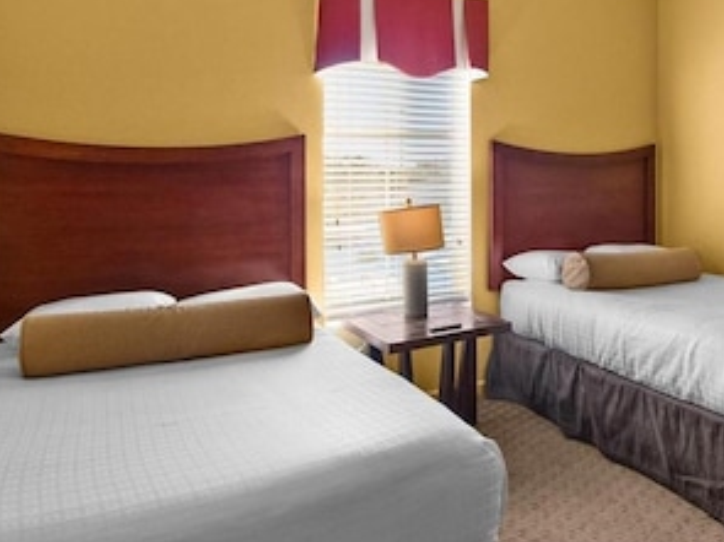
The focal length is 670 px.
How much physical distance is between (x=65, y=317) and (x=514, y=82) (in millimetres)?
2425

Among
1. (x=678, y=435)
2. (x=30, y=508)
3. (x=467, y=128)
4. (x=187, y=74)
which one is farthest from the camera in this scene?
(x=467, y=128)

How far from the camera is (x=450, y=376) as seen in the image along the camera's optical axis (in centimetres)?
300

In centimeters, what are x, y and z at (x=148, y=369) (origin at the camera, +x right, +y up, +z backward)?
(-61, -27, -222)

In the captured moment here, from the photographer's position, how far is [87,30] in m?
2.74

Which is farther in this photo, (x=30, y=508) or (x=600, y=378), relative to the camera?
(x=600, y=378)

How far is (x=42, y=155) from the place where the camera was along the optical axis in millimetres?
2728

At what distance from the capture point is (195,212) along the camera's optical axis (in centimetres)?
295

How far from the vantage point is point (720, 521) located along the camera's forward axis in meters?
2.28

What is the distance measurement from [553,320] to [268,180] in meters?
1.44

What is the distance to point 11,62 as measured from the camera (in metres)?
2.68

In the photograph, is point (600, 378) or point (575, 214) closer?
point (600, 378)

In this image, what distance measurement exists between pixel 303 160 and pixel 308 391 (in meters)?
1.45

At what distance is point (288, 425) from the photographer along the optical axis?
1678 mm

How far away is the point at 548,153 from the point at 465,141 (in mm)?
514

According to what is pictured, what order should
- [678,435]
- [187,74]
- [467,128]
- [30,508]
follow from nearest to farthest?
[30,508] → [678,435] → [187,74] → [467,128]

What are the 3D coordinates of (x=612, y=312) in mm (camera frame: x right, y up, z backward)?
(1071, -176, -2774)

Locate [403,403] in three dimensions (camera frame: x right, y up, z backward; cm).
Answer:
(12, -32, -176)

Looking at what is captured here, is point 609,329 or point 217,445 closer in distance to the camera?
point 217,445

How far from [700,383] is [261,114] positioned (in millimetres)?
2109

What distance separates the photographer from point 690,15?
141 inches

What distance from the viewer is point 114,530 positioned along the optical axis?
1294 mm

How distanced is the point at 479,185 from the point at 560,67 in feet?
2.84
